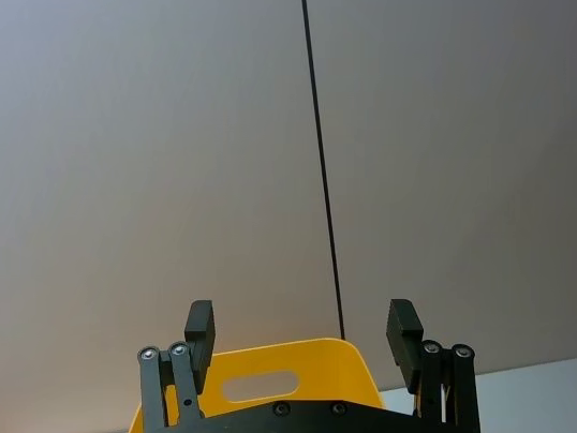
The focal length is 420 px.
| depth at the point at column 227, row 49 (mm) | 380 |
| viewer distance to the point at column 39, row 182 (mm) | 402 |
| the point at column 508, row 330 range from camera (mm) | 490 |
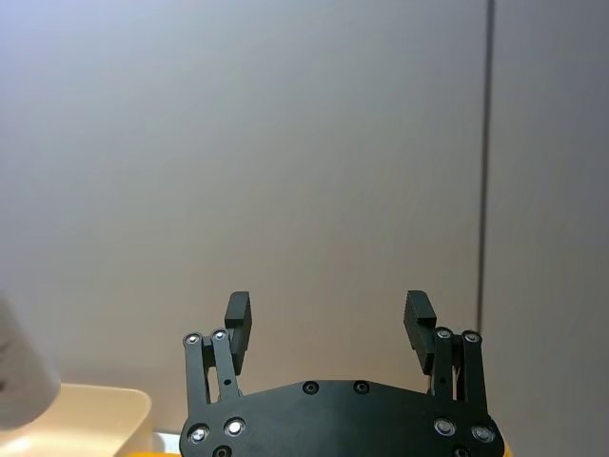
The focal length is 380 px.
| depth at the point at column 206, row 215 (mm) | 444 |
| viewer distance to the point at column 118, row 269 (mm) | 486 |
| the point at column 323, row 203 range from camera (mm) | 412 |
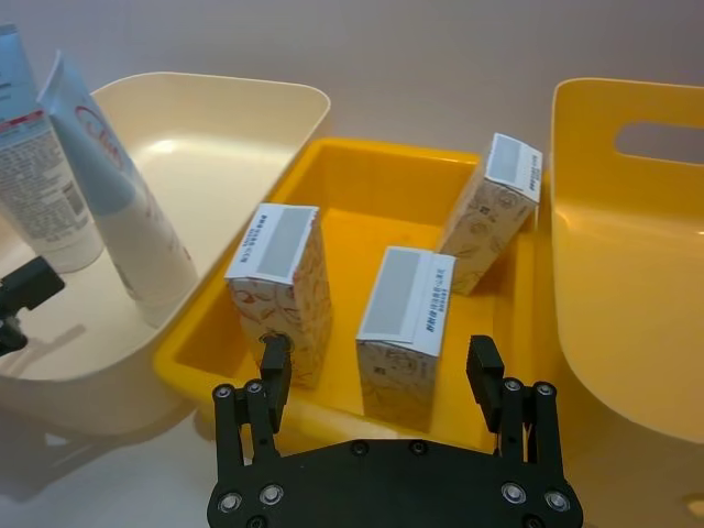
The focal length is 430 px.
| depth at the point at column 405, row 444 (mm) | 116 |
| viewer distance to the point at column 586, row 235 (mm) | 381 |
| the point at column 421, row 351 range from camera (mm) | 174 |
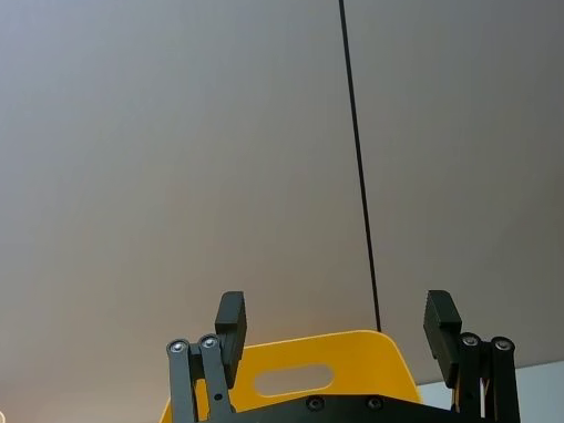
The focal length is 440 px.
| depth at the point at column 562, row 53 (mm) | 377 |
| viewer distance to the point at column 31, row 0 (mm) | 378 |
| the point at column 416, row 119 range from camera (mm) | 400 |
